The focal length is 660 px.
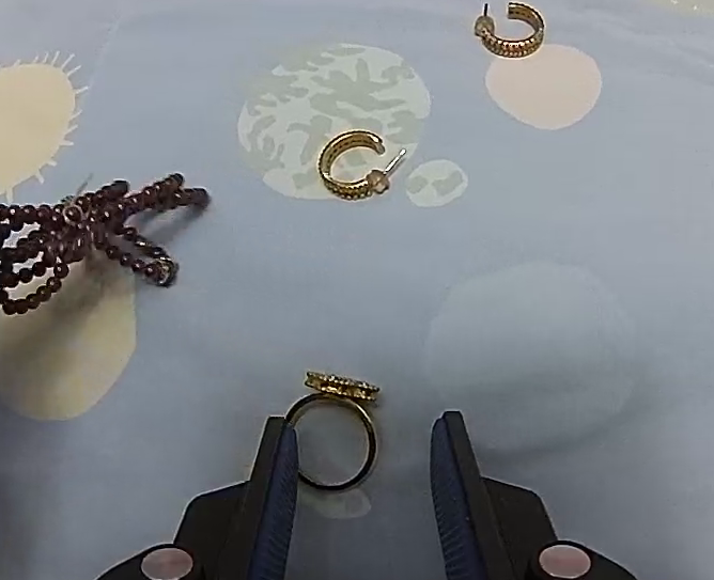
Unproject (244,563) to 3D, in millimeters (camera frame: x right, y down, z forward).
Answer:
(-15, 36, 82)

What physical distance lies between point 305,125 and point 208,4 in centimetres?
6.8

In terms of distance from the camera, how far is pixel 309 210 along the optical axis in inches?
6.13

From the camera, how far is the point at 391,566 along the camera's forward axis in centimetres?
11.8

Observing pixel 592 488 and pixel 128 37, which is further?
pixel 128 37

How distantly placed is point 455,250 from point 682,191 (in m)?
0.054

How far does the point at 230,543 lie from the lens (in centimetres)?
8.6

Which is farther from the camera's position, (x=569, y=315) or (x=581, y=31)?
(x=581, y=31)

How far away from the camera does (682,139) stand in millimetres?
141

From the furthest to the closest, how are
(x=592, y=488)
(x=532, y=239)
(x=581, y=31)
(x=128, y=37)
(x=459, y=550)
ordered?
(x=128, y=37), (x=581, y=31), (x=532, y=239), (x=592, y=488), (x=459, y=550)

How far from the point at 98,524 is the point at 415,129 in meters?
0.119

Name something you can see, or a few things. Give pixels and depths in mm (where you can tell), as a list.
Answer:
- gold ring (336,435)
- dark purple bead strand (90,243)
- planet-print sheet (681,243): 131 mm

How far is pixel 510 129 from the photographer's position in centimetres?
15.3

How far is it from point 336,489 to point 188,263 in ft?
0.217

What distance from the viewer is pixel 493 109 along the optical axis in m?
0.156

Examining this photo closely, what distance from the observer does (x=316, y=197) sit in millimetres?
157

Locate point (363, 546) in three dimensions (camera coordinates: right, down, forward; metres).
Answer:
(0.001, 0.049, 0.121)

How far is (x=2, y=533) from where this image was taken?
13.7 cm
